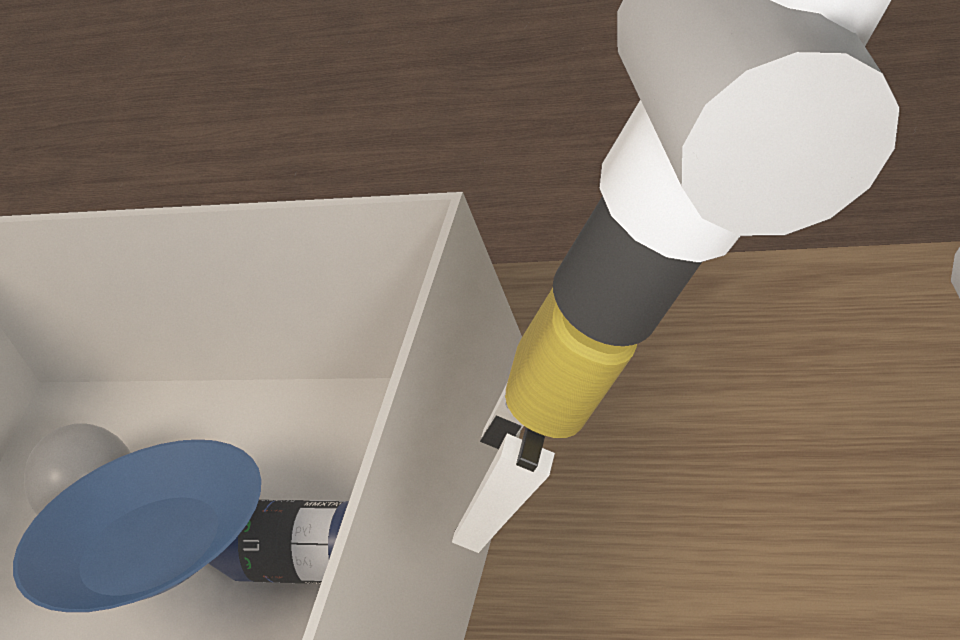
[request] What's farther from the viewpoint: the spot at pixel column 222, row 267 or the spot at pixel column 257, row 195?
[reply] The spot at pixel column 257, row 195
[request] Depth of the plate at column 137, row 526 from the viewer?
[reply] ~1.14 m
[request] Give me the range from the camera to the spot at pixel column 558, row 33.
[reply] ~2.89 m
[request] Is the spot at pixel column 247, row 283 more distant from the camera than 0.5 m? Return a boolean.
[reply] True
